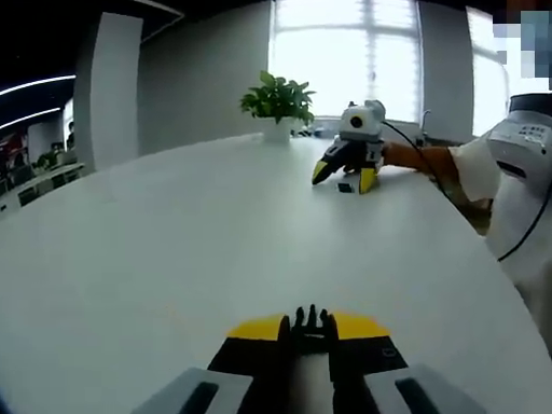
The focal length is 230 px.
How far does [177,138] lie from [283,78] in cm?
228.9

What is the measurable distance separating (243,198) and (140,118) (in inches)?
124.88

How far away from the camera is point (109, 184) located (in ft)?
1.560

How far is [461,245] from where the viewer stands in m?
0.179

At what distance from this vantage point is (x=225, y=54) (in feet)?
7.699

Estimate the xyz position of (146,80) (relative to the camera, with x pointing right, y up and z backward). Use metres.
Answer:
(-1.943, 1.816, -2.552)

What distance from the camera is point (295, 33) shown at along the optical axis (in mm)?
2107

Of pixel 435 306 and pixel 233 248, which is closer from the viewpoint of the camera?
pixel 435 306

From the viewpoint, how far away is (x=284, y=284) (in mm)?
156

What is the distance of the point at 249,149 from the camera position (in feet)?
2.769

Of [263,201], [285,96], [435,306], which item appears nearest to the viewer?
[435,306]

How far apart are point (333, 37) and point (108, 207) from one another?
8.836ft

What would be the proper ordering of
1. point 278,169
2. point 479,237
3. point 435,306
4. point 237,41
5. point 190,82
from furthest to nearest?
point 190,82 > point 237,41 > point 278,169 > point 479,237 > point 435,306

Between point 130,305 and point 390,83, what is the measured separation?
8.794 ft

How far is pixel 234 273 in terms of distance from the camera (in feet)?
0.553

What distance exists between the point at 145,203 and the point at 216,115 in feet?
8.625

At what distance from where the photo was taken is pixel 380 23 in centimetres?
173.3

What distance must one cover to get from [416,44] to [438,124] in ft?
3.181

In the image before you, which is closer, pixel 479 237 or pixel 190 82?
pixel 479 237

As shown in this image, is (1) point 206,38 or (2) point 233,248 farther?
(1) point 206,38

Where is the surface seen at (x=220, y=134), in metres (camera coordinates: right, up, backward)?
(-0.710, 0.906, -2.714)

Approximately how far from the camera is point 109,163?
209.4cm

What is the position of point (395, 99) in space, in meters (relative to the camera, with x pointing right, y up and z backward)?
(1.256, 1.179, -2.031)
